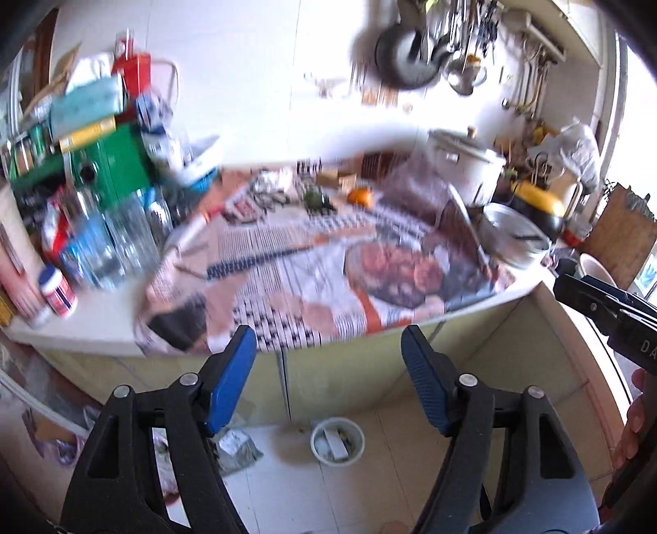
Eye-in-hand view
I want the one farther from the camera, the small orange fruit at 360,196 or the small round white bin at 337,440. The small round white bin
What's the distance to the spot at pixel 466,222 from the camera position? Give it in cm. 53.9 cm
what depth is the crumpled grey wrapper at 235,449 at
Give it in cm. 69.6 cm
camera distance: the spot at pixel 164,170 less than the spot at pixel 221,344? No
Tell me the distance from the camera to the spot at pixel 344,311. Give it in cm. 37.2 cm
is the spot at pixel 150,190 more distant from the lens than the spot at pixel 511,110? No
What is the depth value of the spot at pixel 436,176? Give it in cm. 61.5 cm
